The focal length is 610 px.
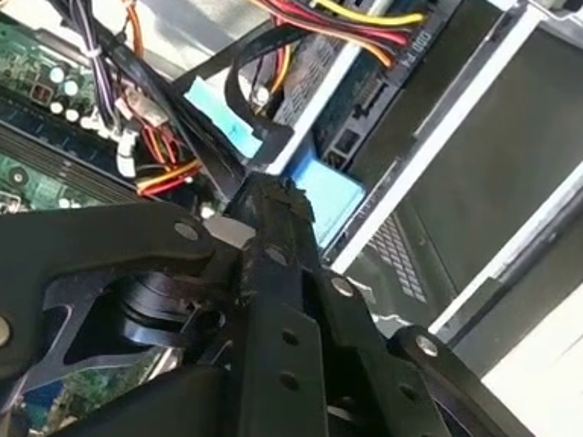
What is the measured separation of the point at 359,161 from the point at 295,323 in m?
0.12

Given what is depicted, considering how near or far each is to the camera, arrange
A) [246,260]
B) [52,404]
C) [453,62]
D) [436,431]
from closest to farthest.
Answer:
[436,431]
[246,260]
[453,62]
[52,404]

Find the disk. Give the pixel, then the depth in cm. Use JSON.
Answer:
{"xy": [363, 111], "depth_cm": 19.7}

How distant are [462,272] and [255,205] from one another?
14.6cm

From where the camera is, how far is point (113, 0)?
1.034 feet

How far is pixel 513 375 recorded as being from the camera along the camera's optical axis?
18.06 inches

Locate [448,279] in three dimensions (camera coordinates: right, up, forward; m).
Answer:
(0.068, -0.027, 0.271)

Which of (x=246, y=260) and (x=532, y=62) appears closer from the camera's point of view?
(x=246, y=260)

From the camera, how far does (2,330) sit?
0.07 meters

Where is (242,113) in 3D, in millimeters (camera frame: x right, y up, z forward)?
(-15, 31, 180)

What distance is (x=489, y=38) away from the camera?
18.9cm

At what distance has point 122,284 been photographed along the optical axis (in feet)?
0.34

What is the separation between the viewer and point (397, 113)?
198 mm

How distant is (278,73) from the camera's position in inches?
10.55

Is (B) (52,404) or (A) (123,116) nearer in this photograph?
(A) (123,116)

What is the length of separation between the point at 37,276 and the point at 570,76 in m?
0.23

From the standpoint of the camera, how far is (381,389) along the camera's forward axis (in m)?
0.09

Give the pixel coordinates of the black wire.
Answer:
(236, 85)

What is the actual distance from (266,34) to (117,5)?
13.6 centimetres
